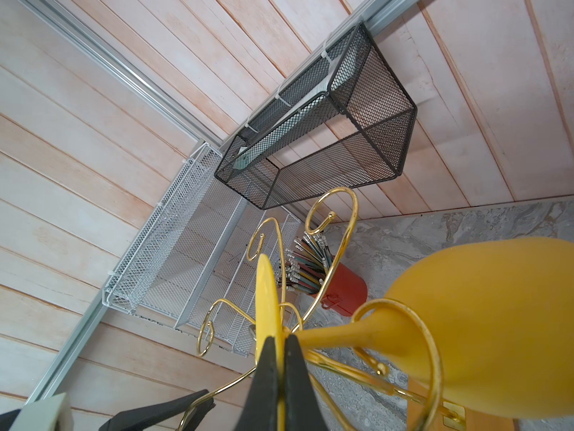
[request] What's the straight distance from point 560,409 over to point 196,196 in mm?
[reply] 502 mm
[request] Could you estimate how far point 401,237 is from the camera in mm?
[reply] 539 mm
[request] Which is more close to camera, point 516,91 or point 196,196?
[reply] point 516,91
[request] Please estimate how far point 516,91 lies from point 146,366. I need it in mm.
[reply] 781 mm
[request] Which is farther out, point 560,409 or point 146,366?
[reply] point 146,366
